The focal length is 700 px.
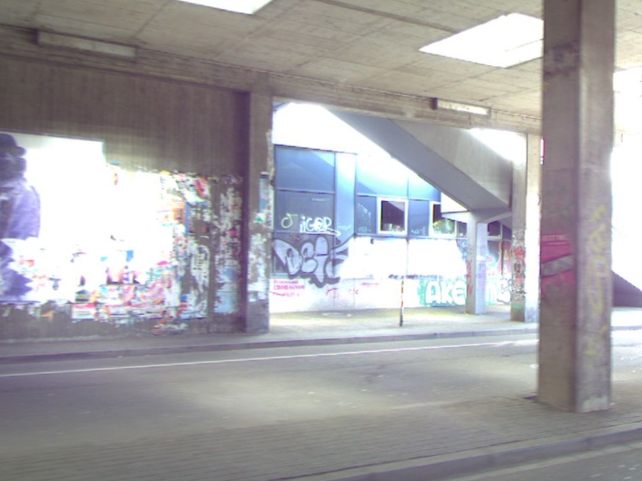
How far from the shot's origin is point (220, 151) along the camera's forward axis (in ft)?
44.1

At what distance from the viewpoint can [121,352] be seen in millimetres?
11349

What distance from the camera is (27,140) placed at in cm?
1198

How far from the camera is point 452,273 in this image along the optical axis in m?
20.2

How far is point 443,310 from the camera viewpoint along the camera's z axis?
18.3 meters

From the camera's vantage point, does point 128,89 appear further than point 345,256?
No

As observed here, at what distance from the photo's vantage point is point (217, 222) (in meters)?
13.4

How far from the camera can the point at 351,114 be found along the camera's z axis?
16.4 meters

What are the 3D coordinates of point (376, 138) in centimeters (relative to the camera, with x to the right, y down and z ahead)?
(138, -238, 1695)

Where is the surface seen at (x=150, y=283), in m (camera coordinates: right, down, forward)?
(-3.03, 0.74, 12.86)

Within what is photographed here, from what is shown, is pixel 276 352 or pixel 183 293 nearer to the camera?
pixel 276 352

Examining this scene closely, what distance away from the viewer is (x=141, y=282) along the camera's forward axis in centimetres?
1279

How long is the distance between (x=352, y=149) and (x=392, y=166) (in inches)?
54.1

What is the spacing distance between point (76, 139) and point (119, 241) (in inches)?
70.7

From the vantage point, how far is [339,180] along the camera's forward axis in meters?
18.5

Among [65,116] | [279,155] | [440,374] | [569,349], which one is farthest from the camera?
[279,155]

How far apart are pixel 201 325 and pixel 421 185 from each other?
8780 millimetres

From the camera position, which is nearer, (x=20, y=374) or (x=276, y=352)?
(x=20, y=374)

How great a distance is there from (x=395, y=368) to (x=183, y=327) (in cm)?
514

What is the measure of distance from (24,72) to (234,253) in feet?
15.1

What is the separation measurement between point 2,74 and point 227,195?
164 inches

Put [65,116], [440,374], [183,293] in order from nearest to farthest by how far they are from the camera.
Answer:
[440,374]
[65,116]
[183,293]

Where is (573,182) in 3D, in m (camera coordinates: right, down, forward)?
(2.30, -0.50, 6.19)
